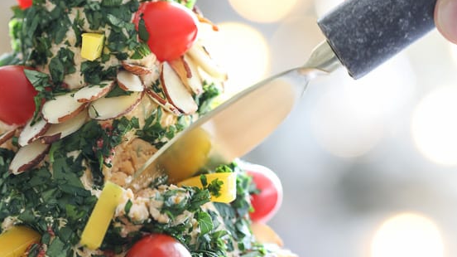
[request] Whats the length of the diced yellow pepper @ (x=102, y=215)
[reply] 0.020 meters
